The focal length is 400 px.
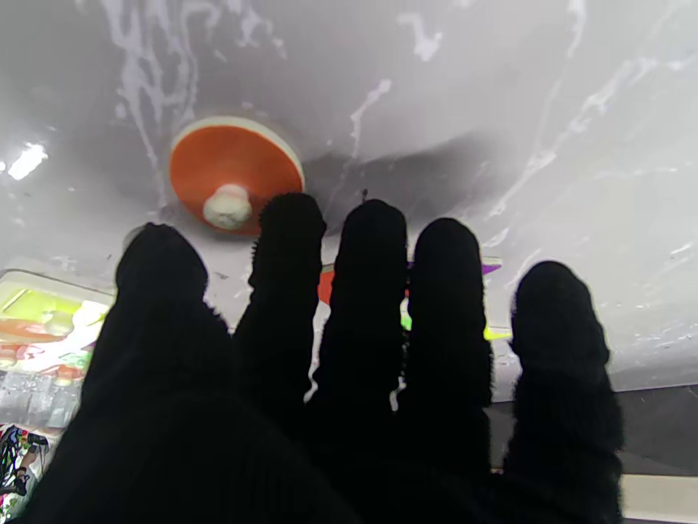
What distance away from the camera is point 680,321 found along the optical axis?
0.793 ft

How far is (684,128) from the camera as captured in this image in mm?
105

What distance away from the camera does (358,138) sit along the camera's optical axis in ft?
0.331

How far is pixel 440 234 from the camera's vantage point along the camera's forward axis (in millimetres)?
105

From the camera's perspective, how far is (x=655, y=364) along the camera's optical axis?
342 millimetres

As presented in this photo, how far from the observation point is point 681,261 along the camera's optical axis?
0.561ft

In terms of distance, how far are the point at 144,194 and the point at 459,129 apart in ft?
0.303

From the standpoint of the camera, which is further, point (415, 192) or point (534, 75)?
point (415, 192)

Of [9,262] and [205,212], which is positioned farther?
[9,262]

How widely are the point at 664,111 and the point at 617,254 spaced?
7.7 cm

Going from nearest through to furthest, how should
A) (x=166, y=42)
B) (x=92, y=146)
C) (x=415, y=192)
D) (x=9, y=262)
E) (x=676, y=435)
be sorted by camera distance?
(x=166, y=42) < (x=92, y=146) < (x=415, y=192) < (x=9, y=262) < (x=676, y=435)

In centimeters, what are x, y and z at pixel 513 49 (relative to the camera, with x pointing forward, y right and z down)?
(8.2, 3.3, -4.2)

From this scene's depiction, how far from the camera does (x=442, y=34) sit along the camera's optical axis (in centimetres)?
7.8

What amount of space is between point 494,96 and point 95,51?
0.281ft

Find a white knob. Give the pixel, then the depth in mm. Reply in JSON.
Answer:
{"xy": [229, 206], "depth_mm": 108}

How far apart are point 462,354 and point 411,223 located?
0.052 m

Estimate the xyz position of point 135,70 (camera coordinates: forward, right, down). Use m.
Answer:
(0.079, -0.045, -0.041)

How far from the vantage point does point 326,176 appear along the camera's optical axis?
0.113 m
